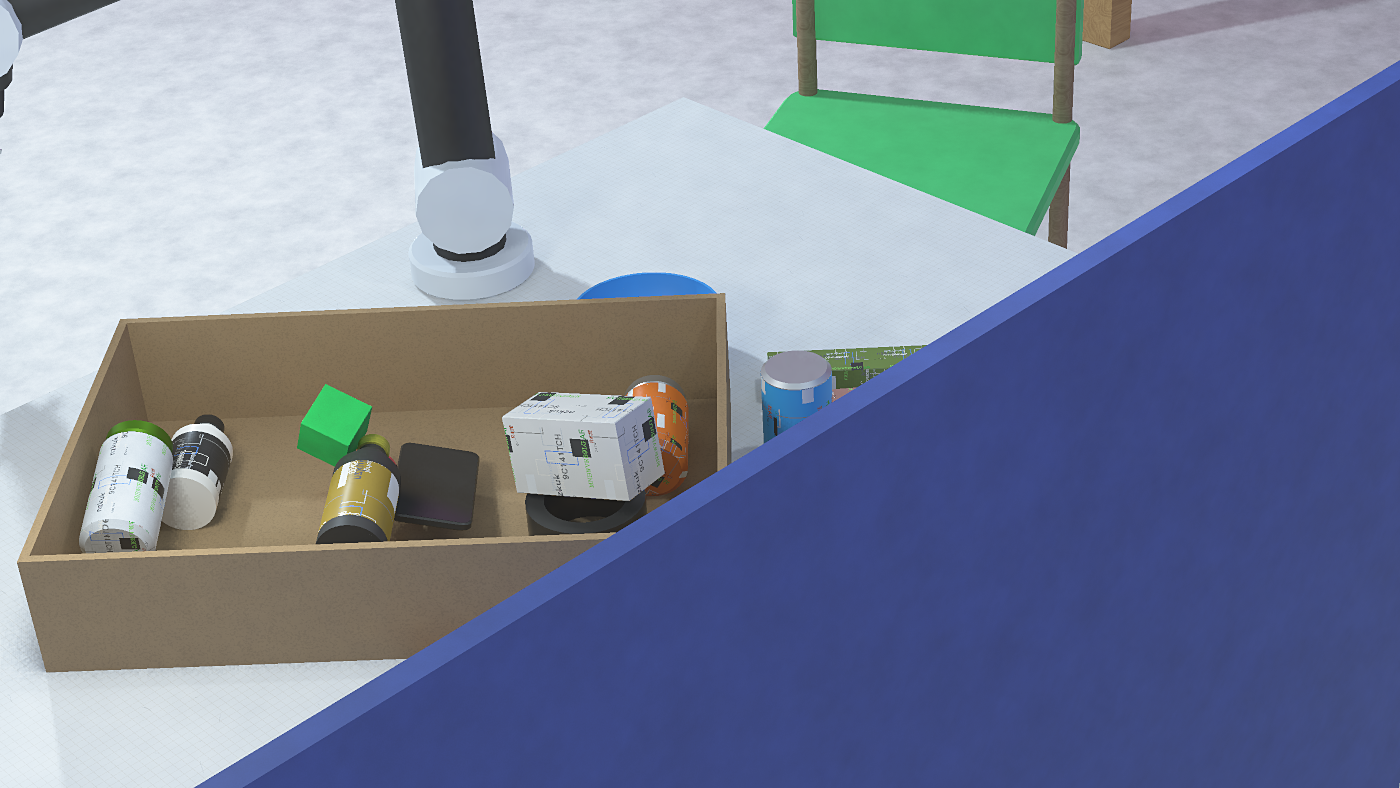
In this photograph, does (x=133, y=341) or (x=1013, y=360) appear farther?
(x=133, y=341)

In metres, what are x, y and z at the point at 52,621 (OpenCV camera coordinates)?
(-0.555, 0.195, 1.953)

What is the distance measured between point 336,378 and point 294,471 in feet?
0.373

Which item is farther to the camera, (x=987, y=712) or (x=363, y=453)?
(x=363, y=453)

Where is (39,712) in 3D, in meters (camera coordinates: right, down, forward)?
(-0.562, 0.271, 1.939)

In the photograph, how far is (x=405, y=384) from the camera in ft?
7.500

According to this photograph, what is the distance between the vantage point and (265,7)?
4935mm

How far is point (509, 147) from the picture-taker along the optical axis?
430.0 centimetres

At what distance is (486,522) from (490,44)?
271.8 cm

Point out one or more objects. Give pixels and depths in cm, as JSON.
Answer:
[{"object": "bottle", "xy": [361, 495], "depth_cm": 198.0}, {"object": "box", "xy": [584, 445], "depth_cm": 201.5}]

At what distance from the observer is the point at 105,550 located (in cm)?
201.8

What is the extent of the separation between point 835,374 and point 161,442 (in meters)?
0.655

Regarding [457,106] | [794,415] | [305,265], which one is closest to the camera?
[794,415]

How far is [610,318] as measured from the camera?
7.361ft

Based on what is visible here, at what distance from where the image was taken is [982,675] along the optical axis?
1.766 meters

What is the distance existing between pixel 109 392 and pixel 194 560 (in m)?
0.329

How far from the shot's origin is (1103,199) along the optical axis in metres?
4.005

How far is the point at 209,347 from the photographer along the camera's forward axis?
89.11 inches
